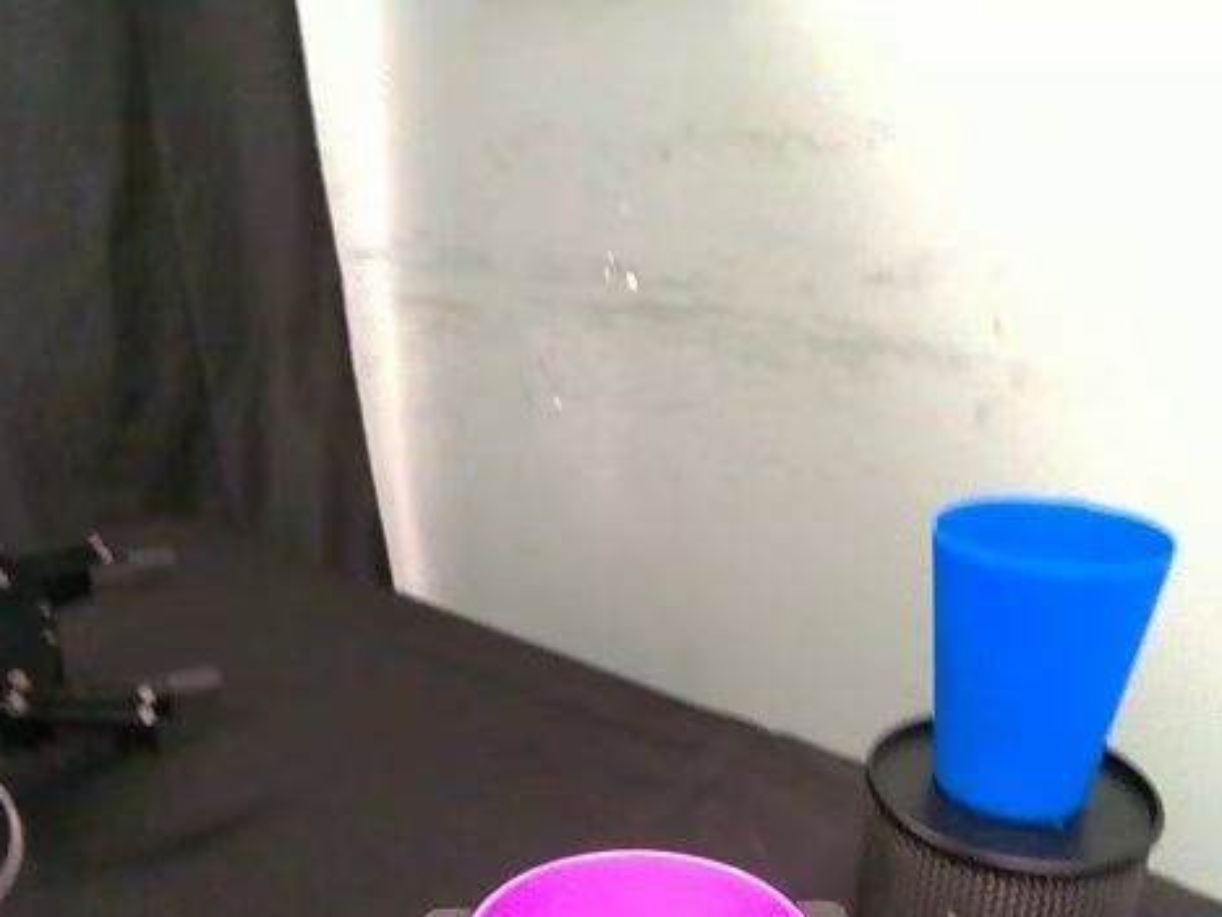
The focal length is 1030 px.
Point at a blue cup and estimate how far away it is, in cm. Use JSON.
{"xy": [1045, 586], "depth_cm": 25.9}
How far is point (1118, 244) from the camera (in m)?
0.612
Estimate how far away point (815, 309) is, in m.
0.755
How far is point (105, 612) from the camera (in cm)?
69.8
